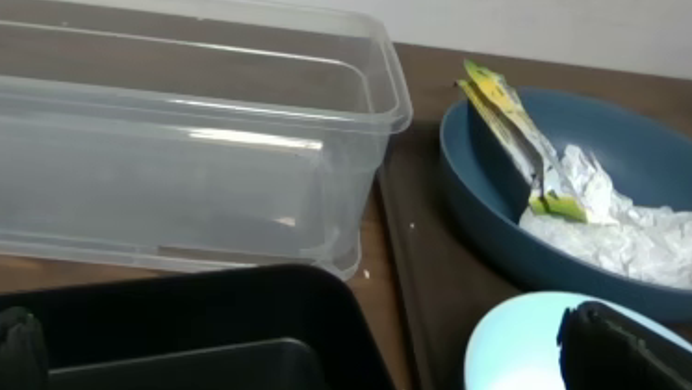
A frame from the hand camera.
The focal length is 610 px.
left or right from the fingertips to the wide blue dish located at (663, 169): right
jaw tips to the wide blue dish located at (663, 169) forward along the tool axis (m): 0.286
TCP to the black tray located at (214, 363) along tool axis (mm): 125
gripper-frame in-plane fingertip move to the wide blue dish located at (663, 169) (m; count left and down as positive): -0.250, 0.138
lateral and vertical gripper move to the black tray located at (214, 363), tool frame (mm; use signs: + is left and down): 38, 143
